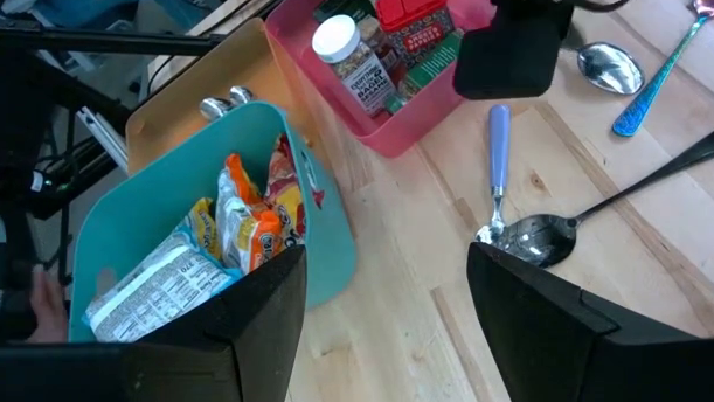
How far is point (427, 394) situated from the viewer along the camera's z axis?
31.8 centimetres

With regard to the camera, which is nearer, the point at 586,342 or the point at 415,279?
the point at 586,342

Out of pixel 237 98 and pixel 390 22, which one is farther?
pixel 237 98

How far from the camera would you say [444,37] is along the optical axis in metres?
0.38

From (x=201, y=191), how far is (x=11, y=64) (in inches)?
11.79

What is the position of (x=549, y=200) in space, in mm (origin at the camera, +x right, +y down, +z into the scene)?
(166, -1, 325)

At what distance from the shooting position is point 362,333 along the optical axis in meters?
0.36

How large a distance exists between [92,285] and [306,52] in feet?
1.23

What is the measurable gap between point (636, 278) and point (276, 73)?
1.558 feet

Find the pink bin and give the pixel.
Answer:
[385,120]

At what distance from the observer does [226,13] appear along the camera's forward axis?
66.4 cm

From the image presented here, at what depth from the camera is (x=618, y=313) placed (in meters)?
0.07

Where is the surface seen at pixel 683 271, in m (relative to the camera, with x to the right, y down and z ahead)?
(0.234, 0.051, 0.269)

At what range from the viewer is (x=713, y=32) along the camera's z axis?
0.31 meters

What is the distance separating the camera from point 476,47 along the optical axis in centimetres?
24.1

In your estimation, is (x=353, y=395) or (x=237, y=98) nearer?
(x=353, y=395)

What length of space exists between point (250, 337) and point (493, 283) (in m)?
0.06

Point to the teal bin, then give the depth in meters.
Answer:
(326, 244), 0.326 meters

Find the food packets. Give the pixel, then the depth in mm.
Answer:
[240, 244], 346 mm

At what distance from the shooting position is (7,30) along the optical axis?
446mm
